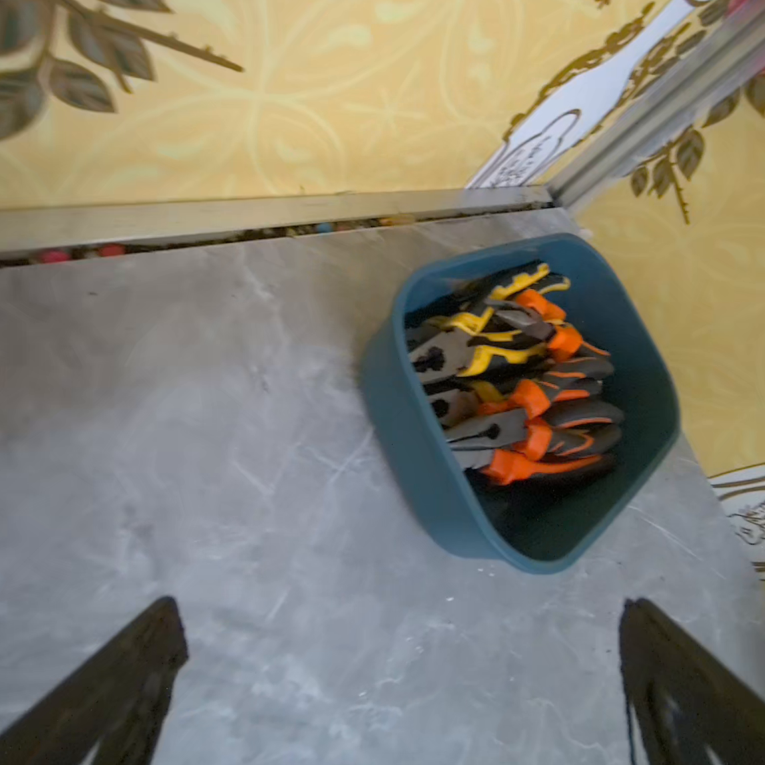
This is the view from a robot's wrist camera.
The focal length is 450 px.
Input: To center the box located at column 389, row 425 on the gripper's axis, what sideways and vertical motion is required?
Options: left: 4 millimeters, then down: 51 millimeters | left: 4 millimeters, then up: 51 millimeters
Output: left: 4 millimeters, then down: 51 millimeters
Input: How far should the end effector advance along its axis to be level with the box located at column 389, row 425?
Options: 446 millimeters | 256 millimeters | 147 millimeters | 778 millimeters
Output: 147 millimeters
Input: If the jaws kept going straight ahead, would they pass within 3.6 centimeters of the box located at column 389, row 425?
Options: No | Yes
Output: No
